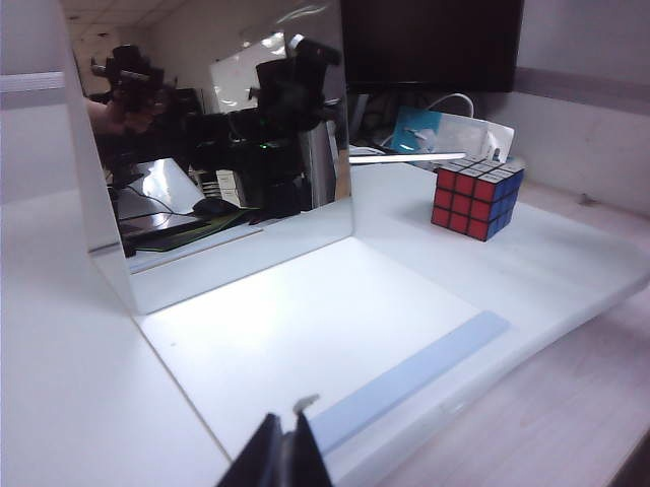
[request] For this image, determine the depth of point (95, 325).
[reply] Approx. 29.9 cm
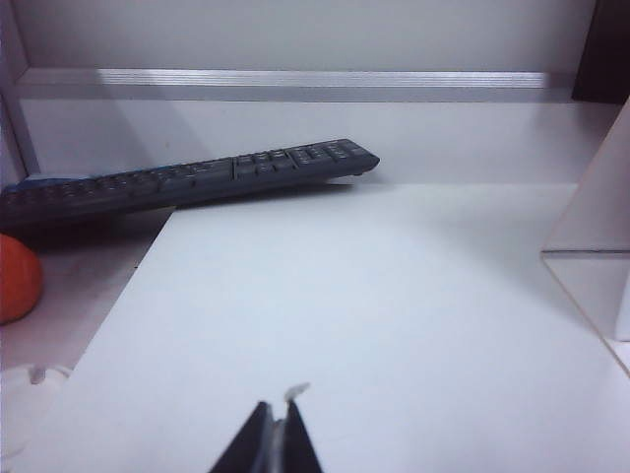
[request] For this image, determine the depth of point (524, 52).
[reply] Approx. 55.3 cm
